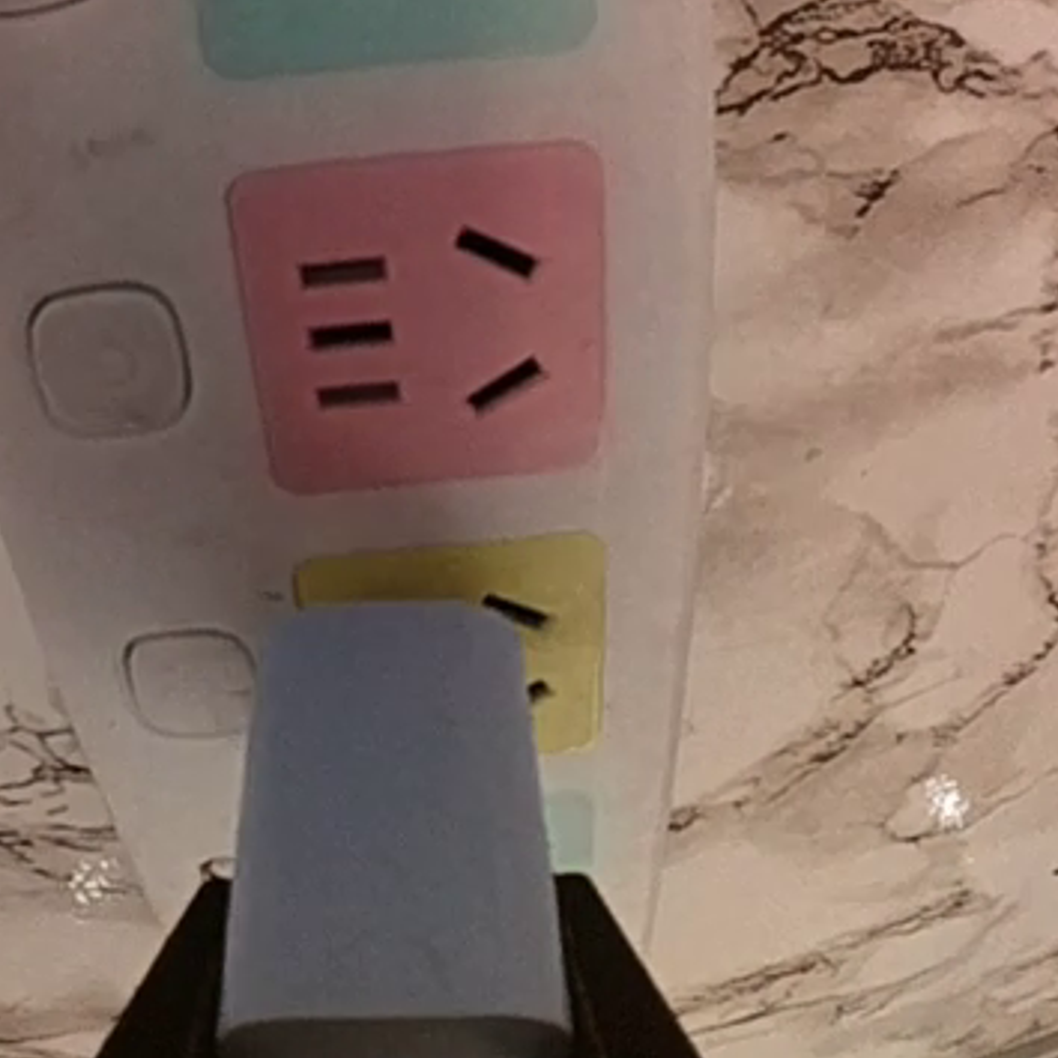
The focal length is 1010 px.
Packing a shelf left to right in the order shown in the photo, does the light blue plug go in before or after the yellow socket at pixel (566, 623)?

before

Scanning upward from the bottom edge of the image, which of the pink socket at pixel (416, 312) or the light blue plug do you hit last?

the pink socket

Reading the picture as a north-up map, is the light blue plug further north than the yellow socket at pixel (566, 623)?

no

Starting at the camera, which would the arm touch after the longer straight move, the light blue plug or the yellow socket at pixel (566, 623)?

the yellow socket

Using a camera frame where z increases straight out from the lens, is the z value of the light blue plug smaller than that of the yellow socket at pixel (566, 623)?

yes

